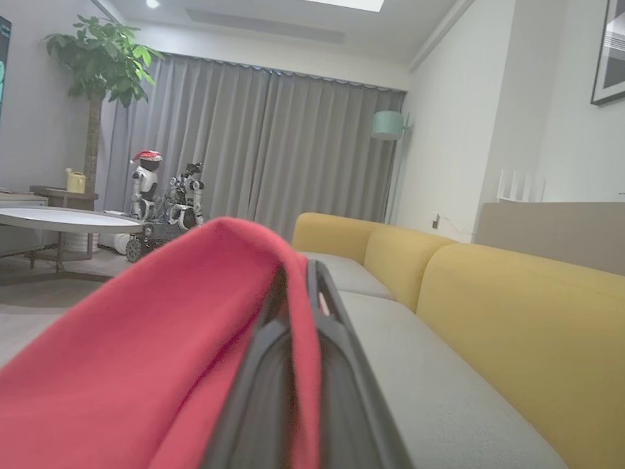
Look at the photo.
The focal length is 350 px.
**Give the depth of point (325, 110) relative to the camera. Give it in meters. Round it. Just the number.**
3.7

**What's the distance from my viewpoint to point (489, 394), in meters? Round it. Just the number.**
0.8

**Give me the range from the camera to point (404, 101). Give it in meters. Round it. Just the number.**
3.7

**Camera-to-point (444, 77) range, in meters? Round it. Just the number.**
2.7

**Measure the straight-line distance from point (489, 394) to point (596, 94). Give it in meters. Round it. Just the number.**
1.4

**Please report the distance between the lens and point (91, 55). Give it in meters. Round it. Just the number.**
2.7

